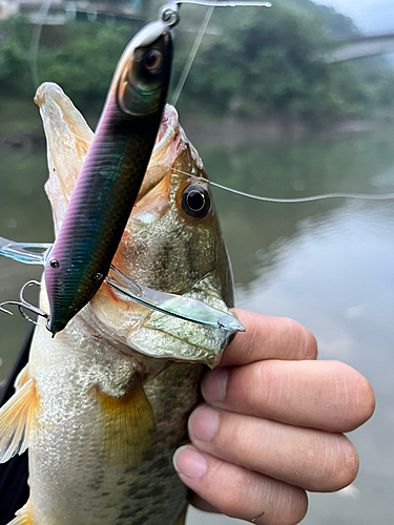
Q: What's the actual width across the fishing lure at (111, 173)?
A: 0.014 meters.
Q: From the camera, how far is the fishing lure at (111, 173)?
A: 0.124 meters.
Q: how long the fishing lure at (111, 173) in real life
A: 0.078 meters.
